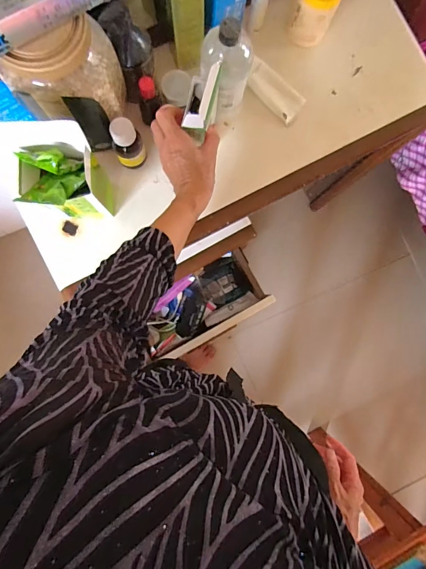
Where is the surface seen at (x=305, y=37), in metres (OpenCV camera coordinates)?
(0.161, -0.429, 0.589)

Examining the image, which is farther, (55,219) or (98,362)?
(55,219)

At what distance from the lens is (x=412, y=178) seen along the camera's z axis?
1040 millimetres

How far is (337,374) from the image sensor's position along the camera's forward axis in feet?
4.468

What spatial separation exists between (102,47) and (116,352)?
39.7 cm

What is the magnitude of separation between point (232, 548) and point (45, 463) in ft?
0.346

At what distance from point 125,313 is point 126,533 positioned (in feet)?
0.794

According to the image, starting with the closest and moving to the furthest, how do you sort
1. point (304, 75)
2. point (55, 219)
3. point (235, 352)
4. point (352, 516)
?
point (352, 516) → point (55, 219) → point (304, 75) → point (235, 352)

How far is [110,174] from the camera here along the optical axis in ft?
1.935

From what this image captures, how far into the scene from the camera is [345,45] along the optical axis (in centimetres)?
62.5

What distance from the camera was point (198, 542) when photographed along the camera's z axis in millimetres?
173

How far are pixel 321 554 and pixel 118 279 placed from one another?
298mm

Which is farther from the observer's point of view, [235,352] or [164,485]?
[235,352]

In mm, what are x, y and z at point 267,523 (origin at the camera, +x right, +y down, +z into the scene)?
(31, 138, 205)

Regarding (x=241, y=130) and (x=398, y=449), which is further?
(x=398, y=449)

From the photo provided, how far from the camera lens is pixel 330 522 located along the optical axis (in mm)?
261

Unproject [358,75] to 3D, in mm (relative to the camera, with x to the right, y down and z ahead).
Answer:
(269, -385, 627)

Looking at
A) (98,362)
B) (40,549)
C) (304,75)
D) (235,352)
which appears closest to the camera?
(40,549)

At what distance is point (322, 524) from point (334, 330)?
118.0 cm

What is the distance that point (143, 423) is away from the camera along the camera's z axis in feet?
0.644

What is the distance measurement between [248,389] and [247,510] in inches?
44.78

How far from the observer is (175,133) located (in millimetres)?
458

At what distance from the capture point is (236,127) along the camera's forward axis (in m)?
0.612
